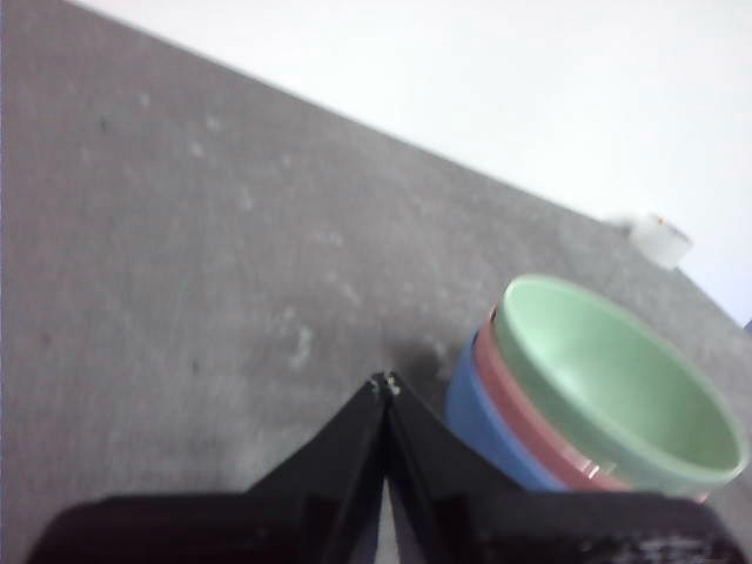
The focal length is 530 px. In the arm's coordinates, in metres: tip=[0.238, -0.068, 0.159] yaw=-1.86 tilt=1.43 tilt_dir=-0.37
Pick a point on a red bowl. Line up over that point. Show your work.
Red bowl: at (522, 413)
Where the gripper would land: below the picture
Error right in the picture ≈ 0.099 m
Error up in the picture ≈ 0.085 m
Picture right, in the arm's axes = (cos(yaw), sin(yaw)) = (cos(-1.86), sin(-1.86)) = (-0.285, -0.958)
Picture up, in the arm's axes = (-sin(yaw), cos(yaw)) = (0.958, -0.285)
Move = error right × picture right + error up × picture up = 0.099 × (-0.285, -0.958) + 0.085 × (0.958, -0.285) = (0.053, -0.119) m
Goal = tip + move = (0.238, -0.068) + (0.053, -0.119) = (0.291, -0.187) m
Length of the move = √(0.053² + (-0.119)²) = 0.130 m
Lined up before the move (within 0.02 m)? 0.130 ≥ 0.02, so no
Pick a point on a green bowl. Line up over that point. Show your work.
Green bowl: at (610, 382)
Where the gripper would land: below the picture
Error right in the picture ≈ 0.208 m
Error up in the picture ≈ 0.181 m
Picture right, in the arm's axes = (cos(yaw), sin(yaw)) = (cos(-1.86), sin(-1.86)) = (-0.285, -0.958)
Picture up, in the arm's axes = (-sin(yaw), cos(yaw)) = (0.958, -0.285)
Move = error right × picture right + error up × picture up = 0.208 × (-0.285, -0.958) + 0.181 × (0.958, -0.285) = (0.114, -0.251) m
Goal = tip + move = (0.238, -0.068) + (0.114, -0.251) = (0.352, -0.319) m
Length of the move = √(0.114² + (-0.251)²) = 0.276 m
Lined up before the move (within 0.02 m)? 0.276 ≥ 0.02, so no
